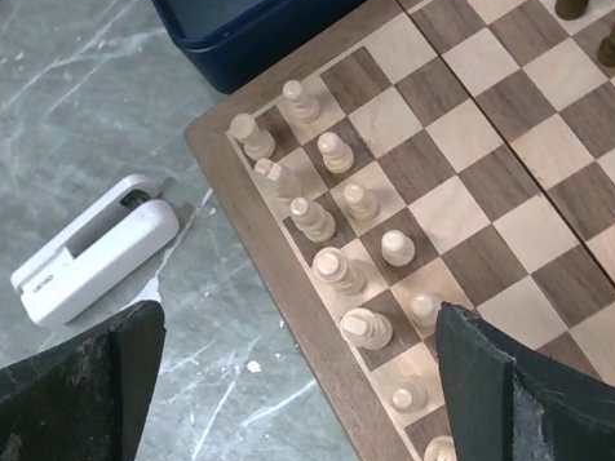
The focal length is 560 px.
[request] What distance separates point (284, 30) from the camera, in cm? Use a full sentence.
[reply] Relative to the camera, point (284, 30) sits at a depth of 31.6 cm.
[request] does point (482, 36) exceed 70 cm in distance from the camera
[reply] no
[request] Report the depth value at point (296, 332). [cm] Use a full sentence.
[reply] The depth of point (296, 332) is 28.8 cm.
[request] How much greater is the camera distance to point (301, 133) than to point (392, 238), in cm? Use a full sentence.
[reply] The range offset of point (301, 133) beyond point (392, 238) is 5.3 cm.
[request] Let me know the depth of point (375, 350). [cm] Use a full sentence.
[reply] The range from the camera to point (375, 350) is 27.5 cm.
